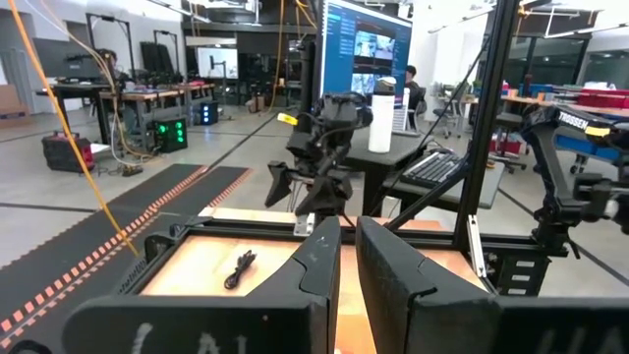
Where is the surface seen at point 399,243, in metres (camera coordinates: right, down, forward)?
(0.022, 0.017, 0.083)

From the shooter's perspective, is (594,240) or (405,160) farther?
(594,240)

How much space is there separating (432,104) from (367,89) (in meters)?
4.156

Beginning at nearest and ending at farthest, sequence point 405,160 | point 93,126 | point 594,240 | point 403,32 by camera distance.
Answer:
point 405,160, point 403,32, point 594,240, point 93,126

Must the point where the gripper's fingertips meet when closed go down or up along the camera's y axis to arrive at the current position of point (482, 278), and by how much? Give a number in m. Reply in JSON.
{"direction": "down", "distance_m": 0.203}

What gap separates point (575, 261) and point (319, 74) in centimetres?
246.0

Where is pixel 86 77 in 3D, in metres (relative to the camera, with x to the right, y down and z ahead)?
(-2.689, -1.203, 3.679)

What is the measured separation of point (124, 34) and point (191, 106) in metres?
1.351

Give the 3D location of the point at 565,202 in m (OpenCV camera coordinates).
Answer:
(0.597, 0.053, 0.756)

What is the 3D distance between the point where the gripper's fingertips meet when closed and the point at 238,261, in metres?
0.664

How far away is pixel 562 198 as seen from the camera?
0.761 metres

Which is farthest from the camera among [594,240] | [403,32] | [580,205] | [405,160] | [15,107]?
[15,107]

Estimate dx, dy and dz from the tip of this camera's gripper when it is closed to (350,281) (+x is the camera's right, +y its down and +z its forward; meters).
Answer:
(0.061, 0.199, 0.573)

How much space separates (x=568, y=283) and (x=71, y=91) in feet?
16.060

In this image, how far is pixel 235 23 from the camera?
521.6cm

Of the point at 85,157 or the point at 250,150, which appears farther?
the point at 250,150

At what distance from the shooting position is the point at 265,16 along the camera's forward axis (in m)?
5.190

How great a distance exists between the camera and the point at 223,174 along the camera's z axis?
3.597 m

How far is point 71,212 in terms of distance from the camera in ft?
8.542

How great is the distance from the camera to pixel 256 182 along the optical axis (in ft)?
11.303

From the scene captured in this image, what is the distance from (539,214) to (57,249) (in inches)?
104.81

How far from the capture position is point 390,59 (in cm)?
138.8

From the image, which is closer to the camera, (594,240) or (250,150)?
(594,240)

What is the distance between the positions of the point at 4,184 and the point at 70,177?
1.687 feet

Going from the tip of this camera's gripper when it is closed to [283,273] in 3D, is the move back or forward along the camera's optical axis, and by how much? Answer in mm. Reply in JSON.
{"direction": "back", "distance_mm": 42}

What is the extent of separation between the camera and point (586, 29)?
13.934ft

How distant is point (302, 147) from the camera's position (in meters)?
0.579
